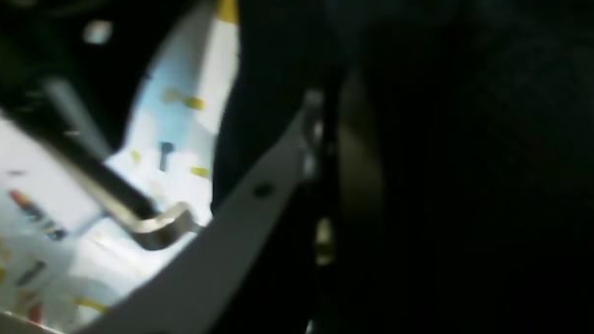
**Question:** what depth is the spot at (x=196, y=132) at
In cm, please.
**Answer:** Somewhere near 24.0 centimeters.

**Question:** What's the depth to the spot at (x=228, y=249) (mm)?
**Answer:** Somewhere near 78 millimeters.

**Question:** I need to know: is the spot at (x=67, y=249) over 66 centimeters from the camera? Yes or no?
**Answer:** no

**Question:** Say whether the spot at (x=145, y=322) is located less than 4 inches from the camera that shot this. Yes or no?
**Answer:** yes

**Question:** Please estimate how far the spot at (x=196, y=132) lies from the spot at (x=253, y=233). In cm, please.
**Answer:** About 16.6 centimeters apart.

